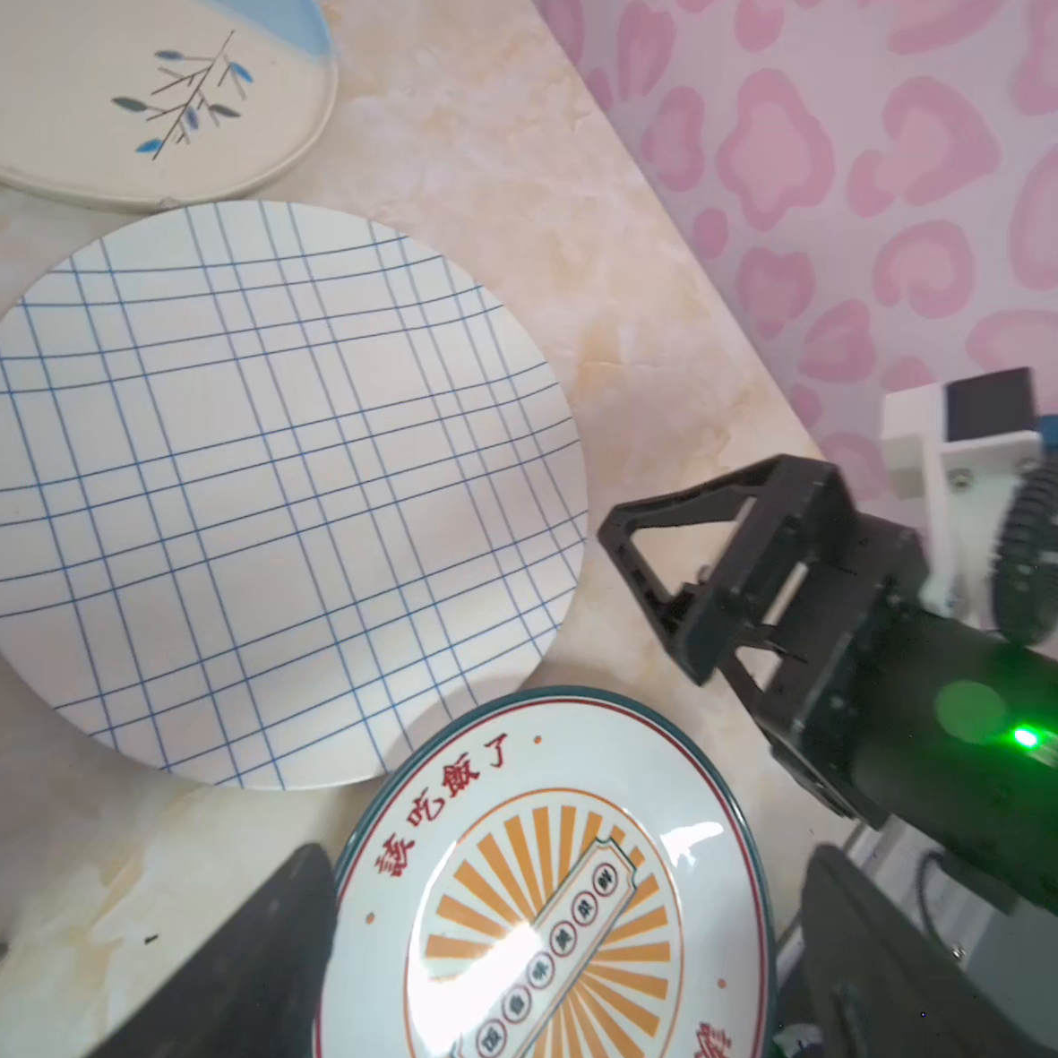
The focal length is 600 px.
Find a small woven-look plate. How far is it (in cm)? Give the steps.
Position in the image: (265, 464)
Endpoints: (101, 240), (424, 739)
Span in the image = √((424 - 101)² + (739 - 240)²) = 594 px
True span ≈ 24.3 cm
Depth = focal length · true span / span in the image = 600 · 24.3 / 594 = 24.5 cm
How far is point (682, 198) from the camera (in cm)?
47.6
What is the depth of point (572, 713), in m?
0.27
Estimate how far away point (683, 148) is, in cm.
45.9
